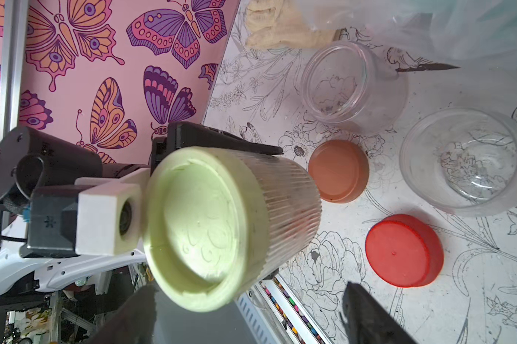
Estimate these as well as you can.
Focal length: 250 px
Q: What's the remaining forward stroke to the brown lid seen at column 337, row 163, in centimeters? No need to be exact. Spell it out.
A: Twenty-four centimetres.
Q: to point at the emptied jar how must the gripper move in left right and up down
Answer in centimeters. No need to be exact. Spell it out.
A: Ten centimetres to the right, three centimetres up.
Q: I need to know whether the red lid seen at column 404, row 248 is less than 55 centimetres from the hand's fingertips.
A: Yep.
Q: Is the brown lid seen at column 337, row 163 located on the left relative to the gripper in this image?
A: Nope.
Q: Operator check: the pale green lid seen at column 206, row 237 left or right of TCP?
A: Left.
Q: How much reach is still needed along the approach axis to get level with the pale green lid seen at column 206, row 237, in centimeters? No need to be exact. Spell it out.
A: Three centimetres.
